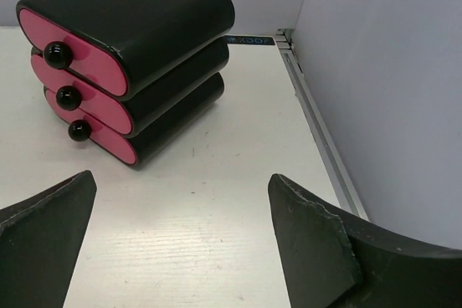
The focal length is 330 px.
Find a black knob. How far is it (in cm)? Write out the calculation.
Pixel: (57, 51)
Opposite edges: (49, 64), (67, 46)
Size in pixels = √((67 - 49)² + (64 - 46)²) = 25 px
Actual size ≈ 2.8 cm
Depth = focal length × actual size / size in pixels = 330 × 2.8 / 25 = 37.0 cm
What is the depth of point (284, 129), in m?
0.515
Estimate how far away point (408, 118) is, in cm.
38.8
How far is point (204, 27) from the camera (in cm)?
38.8
